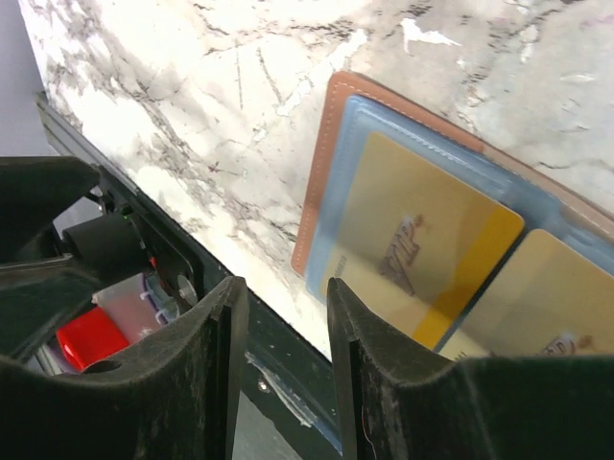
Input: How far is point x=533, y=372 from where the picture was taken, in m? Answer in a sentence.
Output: Point x=533, y=372 is at a depth of 0.033 metres.
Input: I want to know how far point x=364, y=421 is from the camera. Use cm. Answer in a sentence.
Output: Point x=364, y=421 appears at a camera distance of 6.3 centimetres.
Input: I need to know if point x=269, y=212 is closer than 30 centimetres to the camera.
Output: Yes.
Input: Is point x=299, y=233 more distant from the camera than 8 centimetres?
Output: Yes.
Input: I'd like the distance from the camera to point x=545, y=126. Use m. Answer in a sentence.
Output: Point x=545, y=126 sits 0.110 metres from the camera.
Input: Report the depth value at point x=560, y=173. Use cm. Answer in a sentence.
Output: The depth of point x=560, y=173 is 11.1 centimetres.
